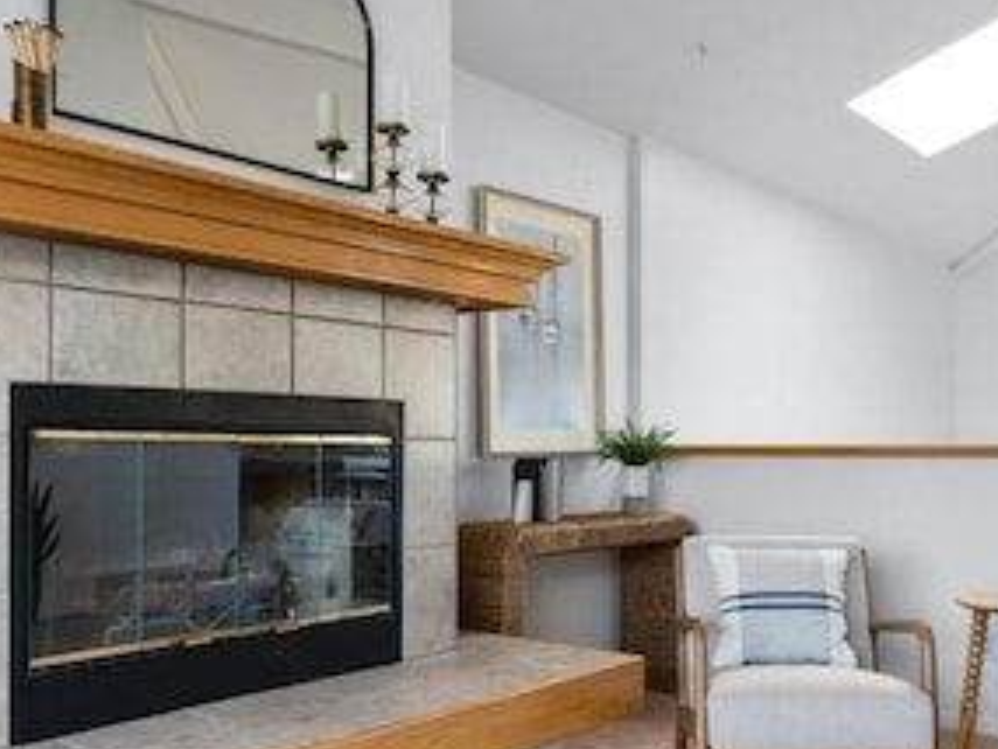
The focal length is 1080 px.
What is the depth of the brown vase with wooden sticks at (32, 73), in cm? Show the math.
Edges: (32, 19), (21, 126)
True span ≈ 22.0 cm
Span in the image = √((32 − 21)² + (126 − 19)²) = 108 px
Distance from the camera = focal length × true span / span in the image = 1080 × 22.0 / 108 = 220.0 cm
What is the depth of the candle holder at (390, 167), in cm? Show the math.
Edges: (393, 120), (393, 215)
True span ≈ 25.4 cm
Span in the image = 215 − 120 = 95 px
Distance from the camera = focal length × true span / span in the image = 1080 × 25.4 / 95 = 288.8 cm
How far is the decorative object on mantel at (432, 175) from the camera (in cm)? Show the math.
Edges: (435, 128), (441, 224)
True span ≈ 27.7 cm
Span in the image = √((441 − 435)² + (224 − 128)²) = 96 px
Distance from the camera = focal length × true span / span in the image = 1080 × 27.7 / 96 = 311.6 cm
